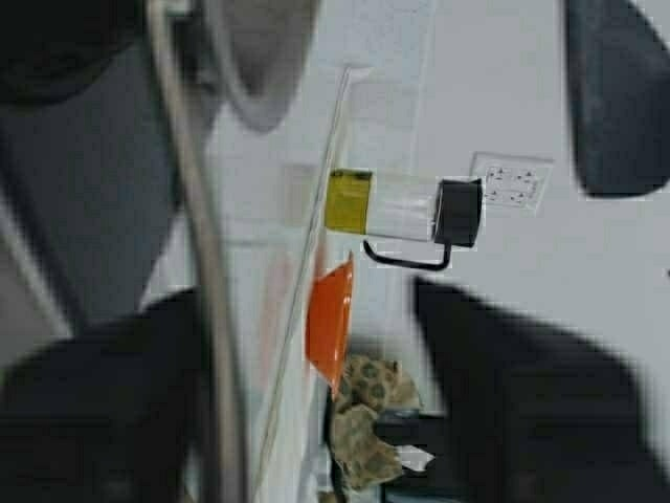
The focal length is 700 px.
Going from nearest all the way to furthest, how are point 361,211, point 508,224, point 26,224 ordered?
point 26,224 < point 361,211 < point 508,224

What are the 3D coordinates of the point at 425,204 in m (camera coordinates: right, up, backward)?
(0.127, 0.090, -0.960)

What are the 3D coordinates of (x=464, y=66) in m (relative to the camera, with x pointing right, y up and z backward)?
(0.208, 0.326, -1.104)

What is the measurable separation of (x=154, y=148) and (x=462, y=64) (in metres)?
0.926

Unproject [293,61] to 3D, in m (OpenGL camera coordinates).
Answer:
(-0.016, 0.084, -0.277)

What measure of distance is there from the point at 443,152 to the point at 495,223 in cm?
19.6

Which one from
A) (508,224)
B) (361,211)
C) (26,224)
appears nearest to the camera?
(26,224)

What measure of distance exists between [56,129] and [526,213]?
1.189 m

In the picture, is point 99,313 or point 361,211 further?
point 361,211

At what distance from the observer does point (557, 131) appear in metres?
1.165

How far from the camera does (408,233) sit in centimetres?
97.4

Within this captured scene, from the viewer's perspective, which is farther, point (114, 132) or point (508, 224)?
point (508, 224)

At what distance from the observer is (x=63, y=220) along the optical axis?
0.203 meters

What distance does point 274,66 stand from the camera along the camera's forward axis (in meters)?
0.260

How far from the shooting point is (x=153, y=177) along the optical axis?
265 millimetres

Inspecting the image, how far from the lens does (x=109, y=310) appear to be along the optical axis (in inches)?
9.55

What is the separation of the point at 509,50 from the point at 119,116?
962mm

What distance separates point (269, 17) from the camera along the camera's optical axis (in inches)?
10.62

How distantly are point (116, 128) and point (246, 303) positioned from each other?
30.5cm

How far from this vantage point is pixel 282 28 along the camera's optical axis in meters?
0.275

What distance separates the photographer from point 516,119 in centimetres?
116.0

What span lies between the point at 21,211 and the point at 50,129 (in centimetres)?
2.5
